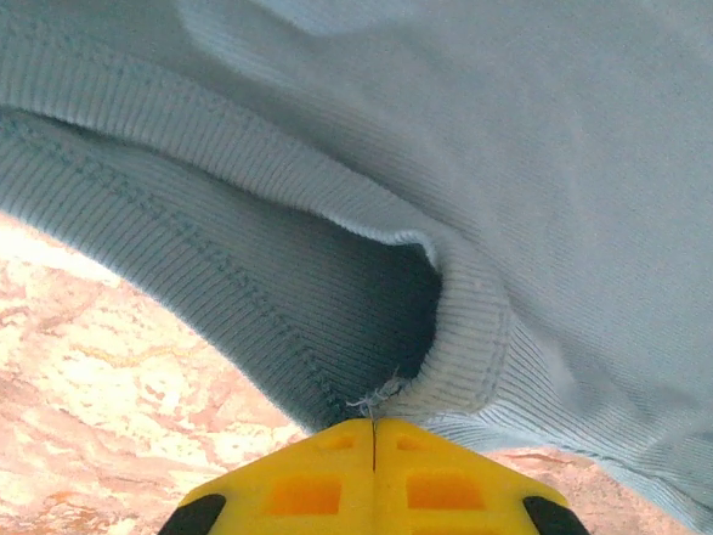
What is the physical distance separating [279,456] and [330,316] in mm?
52

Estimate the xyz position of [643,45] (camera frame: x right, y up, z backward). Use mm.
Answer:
(89, 69, -144)

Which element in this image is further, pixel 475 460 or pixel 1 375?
pixel 1 375

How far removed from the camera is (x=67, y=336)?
0.418 ft

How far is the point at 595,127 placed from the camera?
15.0 cm

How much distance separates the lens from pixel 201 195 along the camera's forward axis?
111mm

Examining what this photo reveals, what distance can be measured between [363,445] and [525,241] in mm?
103

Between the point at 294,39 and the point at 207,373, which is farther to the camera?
the point at 207,373

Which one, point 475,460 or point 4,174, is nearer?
point 475,460

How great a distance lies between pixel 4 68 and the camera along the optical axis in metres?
0.10

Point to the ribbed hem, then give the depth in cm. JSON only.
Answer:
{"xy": [458, 364], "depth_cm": 10.3}

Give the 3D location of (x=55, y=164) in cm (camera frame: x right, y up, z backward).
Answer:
(-6.3, 2.1, -10.0)

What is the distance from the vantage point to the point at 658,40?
145mm

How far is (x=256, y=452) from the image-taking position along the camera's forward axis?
159 mm

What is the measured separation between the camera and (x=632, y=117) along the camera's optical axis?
15.3 centimetres

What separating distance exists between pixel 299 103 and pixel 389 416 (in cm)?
7.8

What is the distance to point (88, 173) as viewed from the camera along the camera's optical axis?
4.01 inches

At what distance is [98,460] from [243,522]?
0.11 metres
